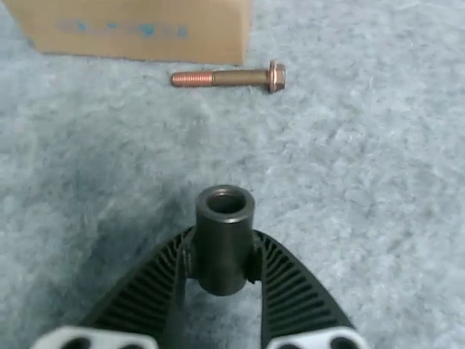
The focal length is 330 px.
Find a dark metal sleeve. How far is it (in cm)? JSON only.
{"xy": [226, 226], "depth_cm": 10.5}
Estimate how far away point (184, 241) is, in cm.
11.6
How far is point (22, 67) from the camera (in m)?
0.23
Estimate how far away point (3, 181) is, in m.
0.19
